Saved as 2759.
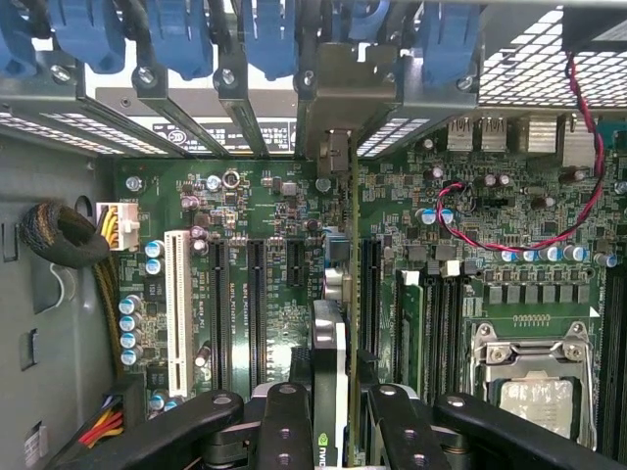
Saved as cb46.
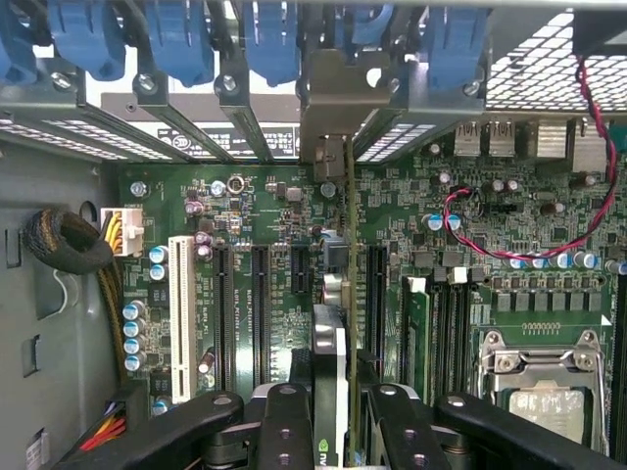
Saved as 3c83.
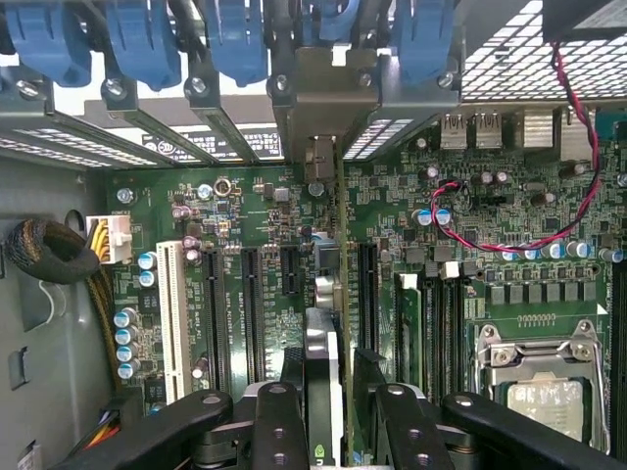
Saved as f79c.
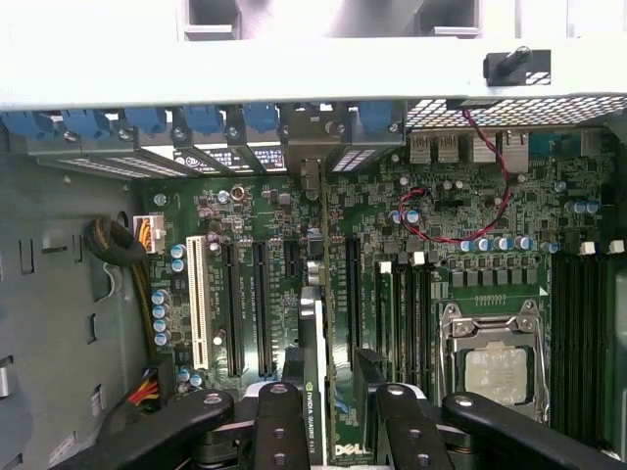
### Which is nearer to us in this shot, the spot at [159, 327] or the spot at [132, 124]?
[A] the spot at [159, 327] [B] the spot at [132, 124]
B

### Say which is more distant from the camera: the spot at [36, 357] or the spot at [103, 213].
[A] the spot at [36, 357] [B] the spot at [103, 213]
B

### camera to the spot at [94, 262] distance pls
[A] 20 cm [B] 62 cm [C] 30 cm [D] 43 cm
A

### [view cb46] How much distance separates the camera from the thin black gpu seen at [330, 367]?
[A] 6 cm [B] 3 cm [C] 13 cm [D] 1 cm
C

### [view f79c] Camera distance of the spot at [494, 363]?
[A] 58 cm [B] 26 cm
B

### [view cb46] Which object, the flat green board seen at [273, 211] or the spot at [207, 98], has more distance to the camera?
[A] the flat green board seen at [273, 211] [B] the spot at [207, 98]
A

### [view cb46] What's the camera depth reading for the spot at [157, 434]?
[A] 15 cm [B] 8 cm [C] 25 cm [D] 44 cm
B

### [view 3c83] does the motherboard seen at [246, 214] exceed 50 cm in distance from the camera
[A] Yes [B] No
B

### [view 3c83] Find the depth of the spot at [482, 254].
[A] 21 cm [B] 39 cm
A

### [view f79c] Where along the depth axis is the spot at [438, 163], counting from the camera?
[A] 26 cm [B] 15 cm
A

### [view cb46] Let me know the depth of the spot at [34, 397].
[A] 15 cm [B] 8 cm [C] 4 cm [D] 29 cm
A

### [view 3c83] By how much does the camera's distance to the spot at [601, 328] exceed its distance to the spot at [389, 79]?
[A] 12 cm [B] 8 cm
A

